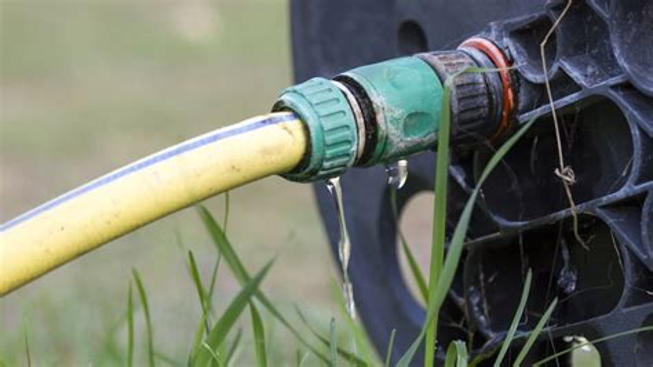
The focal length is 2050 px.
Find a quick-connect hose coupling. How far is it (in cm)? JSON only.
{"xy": [401, 106], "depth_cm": 67.2}
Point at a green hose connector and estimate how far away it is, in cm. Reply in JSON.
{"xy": [401, 106], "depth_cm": 67.2}
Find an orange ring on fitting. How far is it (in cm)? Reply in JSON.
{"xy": [502, 75], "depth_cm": 69.4}
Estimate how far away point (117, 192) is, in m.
0.620
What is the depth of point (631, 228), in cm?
66.1
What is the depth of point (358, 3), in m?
0.818
